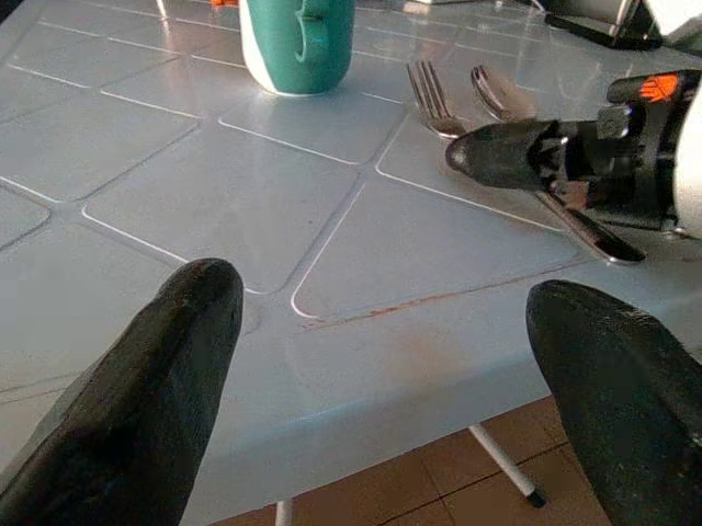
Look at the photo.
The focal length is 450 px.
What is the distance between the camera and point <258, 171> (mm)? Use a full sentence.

Seen from the camera, point <258, 171> lies at a depth of 219 mm.

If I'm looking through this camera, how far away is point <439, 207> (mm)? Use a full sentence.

From the viewpoint of this photo, point <439, 207> is 203 mm away.

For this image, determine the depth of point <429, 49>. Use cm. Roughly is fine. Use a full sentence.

Point <429, 49> sits 44 cm from the camera.

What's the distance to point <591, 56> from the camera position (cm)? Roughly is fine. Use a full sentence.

In this image, the depth of point <591, 56> is roughly 47 cm.

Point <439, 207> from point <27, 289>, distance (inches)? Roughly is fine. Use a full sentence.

Measured in 3D, the distance from point <439, 207> to point <27, 289> is 6 in.

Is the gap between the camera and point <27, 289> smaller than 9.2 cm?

nope

